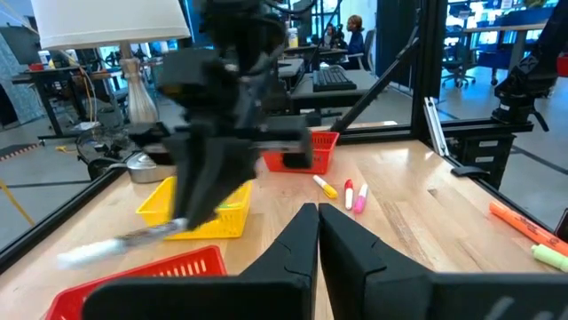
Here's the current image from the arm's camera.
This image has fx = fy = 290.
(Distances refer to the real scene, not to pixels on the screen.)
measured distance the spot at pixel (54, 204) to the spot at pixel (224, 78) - 110.1 inches.
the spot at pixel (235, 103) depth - 10.2 inches.
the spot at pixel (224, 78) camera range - 9.6 inches.
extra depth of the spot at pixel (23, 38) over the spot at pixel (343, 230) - 129.9 inches.
